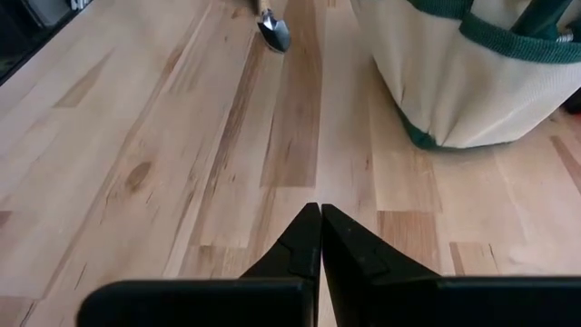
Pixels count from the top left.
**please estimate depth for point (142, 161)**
0.262 m

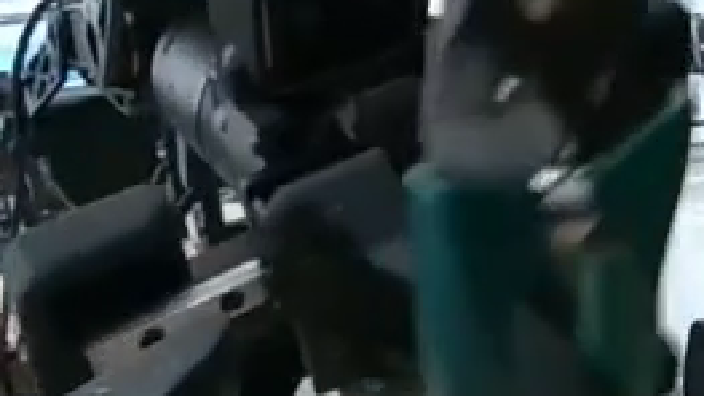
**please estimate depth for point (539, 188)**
0.115 m

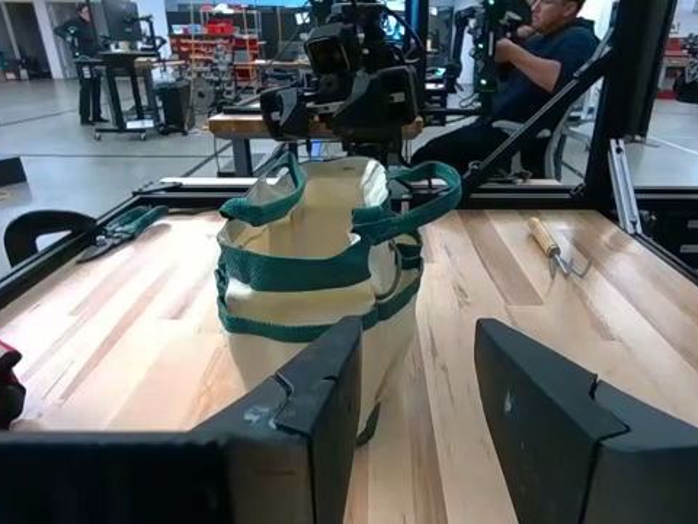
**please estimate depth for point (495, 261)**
0.565 m

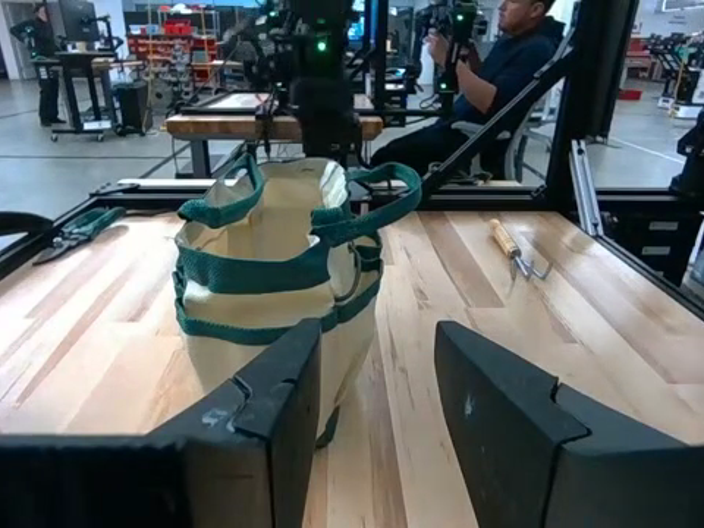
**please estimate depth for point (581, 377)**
0.380 m

